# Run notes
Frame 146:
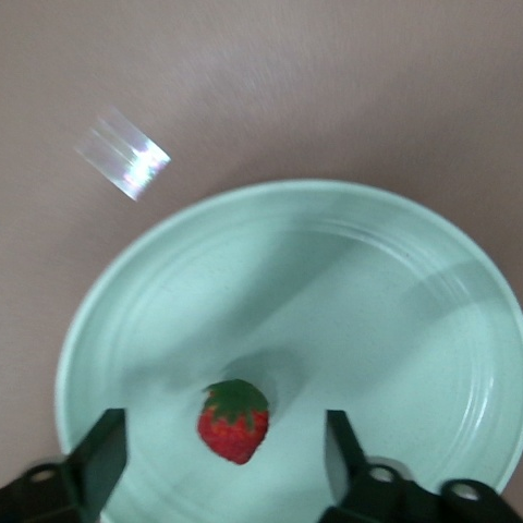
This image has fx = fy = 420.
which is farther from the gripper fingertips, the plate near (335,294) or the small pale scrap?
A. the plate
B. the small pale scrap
B
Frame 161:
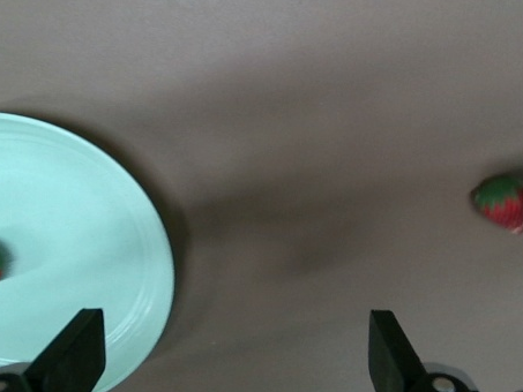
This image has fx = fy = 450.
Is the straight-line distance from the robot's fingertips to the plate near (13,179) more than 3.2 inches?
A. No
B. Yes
B
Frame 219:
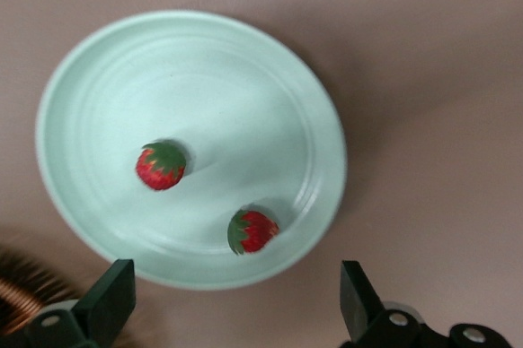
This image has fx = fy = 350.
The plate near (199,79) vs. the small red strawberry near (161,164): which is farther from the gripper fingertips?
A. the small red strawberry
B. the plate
B
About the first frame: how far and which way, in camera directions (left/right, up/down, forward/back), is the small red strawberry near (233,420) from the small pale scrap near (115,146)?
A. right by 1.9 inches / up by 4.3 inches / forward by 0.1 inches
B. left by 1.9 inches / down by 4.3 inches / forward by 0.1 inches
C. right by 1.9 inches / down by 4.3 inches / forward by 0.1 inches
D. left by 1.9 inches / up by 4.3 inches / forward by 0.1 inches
C
